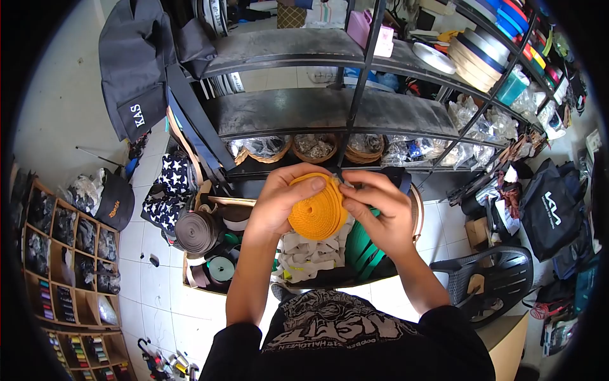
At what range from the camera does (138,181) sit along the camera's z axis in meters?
1.601

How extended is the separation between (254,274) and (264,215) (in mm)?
115

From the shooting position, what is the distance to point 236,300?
287 mm

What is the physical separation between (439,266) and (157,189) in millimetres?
2014

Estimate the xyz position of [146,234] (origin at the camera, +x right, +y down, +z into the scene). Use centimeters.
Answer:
(-155.9, 37.7, 135.0)

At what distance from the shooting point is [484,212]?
51.67 inches

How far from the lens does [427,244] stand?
1.426 metres

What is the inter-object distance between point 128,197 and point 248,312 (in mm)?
2328

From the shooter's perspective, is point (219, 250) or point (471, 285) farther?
point (471, 285)

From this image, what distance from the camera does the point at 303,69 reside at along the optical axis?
2400mm

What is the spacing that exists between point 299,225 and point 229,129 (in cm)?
51.7

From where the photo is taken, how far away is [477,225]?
1295 mm

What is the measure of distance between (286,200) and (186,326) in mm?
1640

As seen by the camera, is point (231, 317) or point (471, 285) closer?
point (231, 317)

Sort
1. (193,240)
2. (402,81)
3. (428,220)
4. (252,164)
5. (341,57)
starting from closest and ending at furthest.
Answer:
(341,57)
(193,240)
(252,164)
(428,220)
(402,81)

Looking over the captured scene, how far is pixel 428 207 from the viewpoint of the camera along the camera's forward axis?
1.532 metres

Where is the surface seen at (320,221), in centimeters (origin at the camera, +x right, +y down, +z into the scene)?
(1.4, 3.2, 23.7)

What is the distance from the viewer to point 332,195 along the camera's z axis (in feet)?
0.729

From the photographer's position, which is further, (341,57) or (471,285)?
(471,285)

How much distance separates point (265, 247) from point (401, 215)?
0.190 m

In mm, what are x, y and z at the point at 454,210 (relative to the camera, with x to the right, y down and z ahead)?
(1492, 156, 1580)

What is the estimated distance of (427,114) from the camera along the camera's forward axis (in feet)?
2.330

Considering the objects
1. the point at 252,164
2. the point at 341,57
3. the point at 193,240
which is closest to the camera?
the point at 341,57
